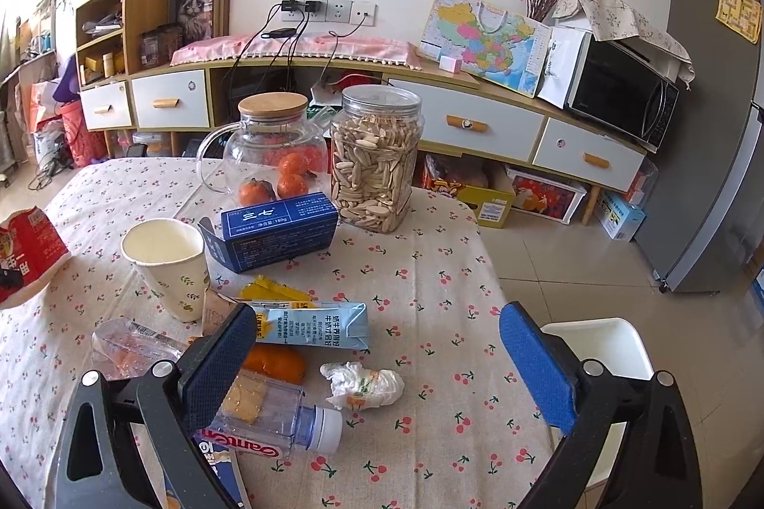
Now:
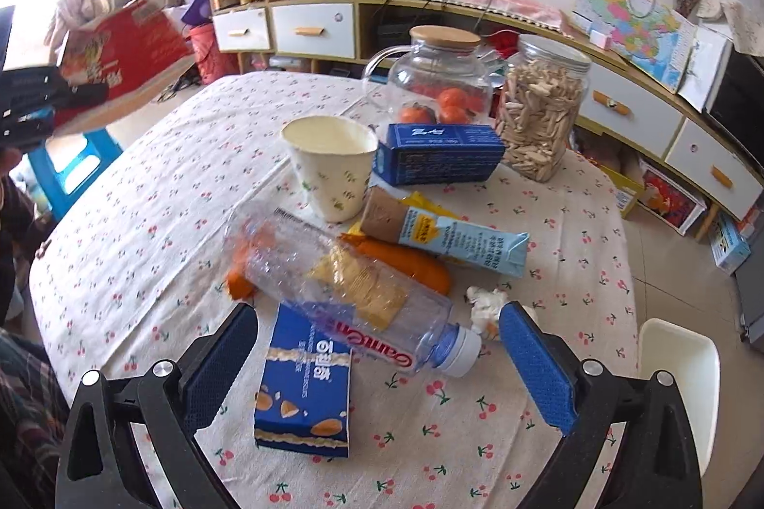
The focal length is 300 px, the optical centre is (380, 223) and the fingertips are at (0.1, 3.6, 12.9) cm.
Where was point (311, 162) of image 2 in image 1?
[150, 273]
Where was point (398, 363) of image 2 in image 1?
[268, 455]
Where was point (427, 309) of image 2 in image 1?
[275, 402]
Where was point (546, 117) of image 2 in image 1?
[379, 169]
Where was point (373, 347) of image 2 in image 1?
[239, 445]
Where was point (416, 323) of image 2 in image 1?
[272, 416]
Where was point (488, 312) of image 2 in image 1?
[344, 387]
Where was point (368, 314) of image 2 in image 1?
[224, 417]
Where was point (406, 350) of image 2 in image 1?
[268, 443]
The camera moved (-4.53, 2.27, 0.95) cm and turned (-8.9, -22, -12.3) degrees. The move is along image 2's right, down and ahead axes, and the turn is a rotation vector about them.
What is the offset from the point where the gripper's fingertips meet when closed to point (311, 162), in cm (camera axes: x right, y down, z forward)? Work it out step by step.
Match in image 1: (150, 273)
Lens distortion: too large to triangulate
Depth ~ 21.9 cm
Right of the camera ~ -5.2 cm
Down from the camera ~ -4.6 cm
Offset = (right, down, depth) - fingertips = (-5.2, -4.6, 21.9) - (0.1, 3.6, 12.9) = (-5.3, -8.2, 9.0) cm
Is that point where the fingertips would close? no
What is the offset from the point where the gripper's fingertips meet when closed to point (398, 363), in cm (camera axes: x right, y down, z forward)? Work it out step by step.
Match in image 1: (268, 455)
Lens distortion: too large to triangulate
Depth ~ 15.7 cm
Right of the camera ~ 1.1 cm
Down from the camera ~ 8.0 cm
Offset = (right, down, depth) - fingertips = (1.1, 8.0, 15.7) - (0.1, 3.6, 12.9) = (1.0, 4.4, 2.8) cm
Is that point where the fingertips would close? no
